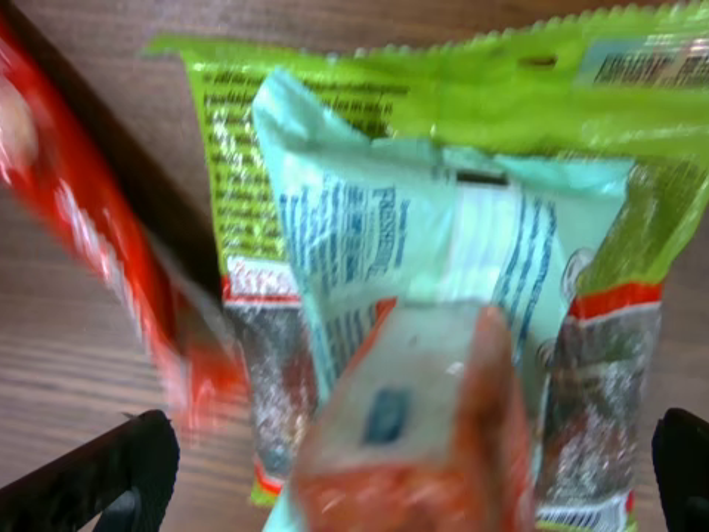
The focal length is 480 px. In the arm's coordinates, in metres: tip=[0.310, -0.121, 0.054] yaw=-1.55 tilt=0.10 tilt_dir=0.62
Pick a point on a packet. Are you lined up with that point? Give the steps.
Packet: at (8, 111)
Spot straight below the gripper: (427, 297)
Offset right in the image: about -0.115 m
Offset up in the image: about 0.058 m
Image right, in the arm's axes = (cos(yaw), sin(yaw)) = (cos(-1.55), sin(-1.55)) = (0.021, -1.000)
Image up, in the arm's axes = (-sin(yaw), cos(yaw)) = (1.000, 0.021)
Move = offset right * image right + offset up * image up = -0.115 * (0.021, -1.000) + 0.058 * (1.000, 0.021) = (0.056, 0.116) m
New position = tip + move = (0.310, -0.121) + (0.056, 0.116) = (0.366, -0.005) m
Distance to move = sqrt(0.056^2 + 0.116^2) = 0.129 m
Lined up (within 0.02 m)? 0.129 >= 0.02, so no
